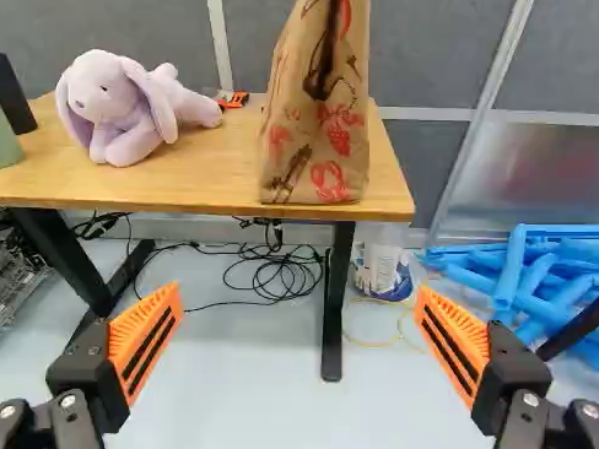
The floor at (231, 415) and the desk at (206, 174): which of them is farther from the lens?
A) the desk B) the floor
B)
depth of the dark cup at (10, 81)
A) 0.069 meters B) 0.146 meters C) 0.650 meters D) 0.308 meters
C)
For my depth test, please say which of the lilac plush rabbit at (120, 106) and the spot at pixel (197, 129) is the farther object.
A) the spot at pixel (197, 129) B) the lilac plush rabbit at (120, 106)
A)
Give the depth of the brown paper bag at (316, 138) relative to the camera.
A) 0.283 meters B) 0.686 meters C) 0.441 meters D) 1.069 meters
C)
